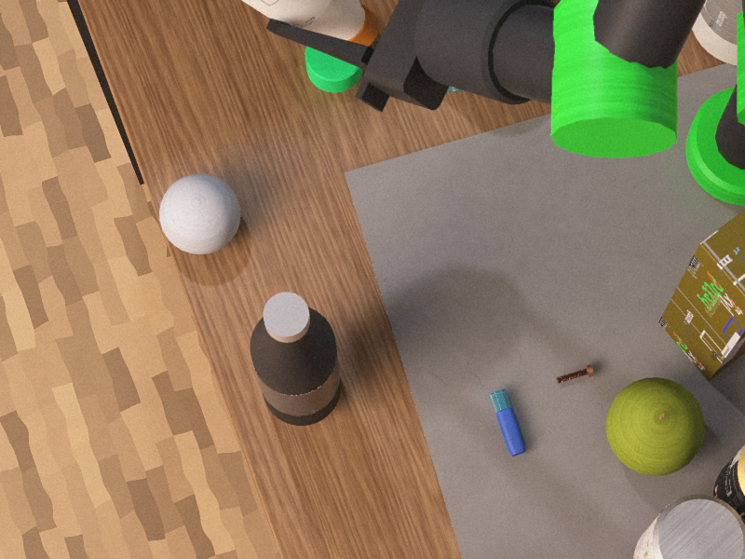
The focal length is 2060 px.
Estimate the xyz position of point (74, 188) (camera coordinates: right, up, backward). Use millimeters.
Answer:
(-330, 100, -2281)

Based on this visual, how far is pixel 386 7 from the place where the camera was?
164.4 cm

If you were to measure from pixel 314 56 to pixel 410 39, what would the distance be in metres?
0.407

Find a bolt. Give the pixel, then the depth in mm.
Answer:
[576, 374], 1557 mm

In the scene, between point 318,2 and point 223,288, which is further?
point 223,288

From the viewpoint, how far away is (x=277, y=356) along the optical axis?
1.395 metres

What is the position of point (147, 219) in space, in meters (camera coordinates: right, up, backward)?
(-0.248, 0.066, -2.271)

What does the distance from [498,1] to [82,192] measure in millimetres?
1197

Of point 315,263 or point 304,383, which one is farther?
point 315,263

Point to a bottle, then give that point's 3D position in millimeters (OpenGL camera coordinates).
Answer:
(295, 361), at (-52, -55, -1396)

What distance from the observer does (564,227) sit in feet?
5.227

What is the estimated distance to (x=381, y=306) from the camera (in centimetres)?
158.2

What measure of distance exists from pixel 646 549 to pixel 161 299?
924 millimetres

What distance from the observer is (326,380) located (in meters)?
1.449

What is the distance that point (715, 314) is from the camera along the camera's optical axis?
1.432 meters

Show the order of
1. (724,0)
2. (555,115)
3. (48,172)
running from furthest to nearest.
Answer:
(48,172) > (724,0) > (555,115)

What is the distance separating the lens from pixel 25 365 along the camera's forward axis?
223.1cm

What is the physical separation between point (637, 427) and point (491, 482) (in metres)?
0.124

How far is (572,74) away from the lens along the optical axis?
1.090m
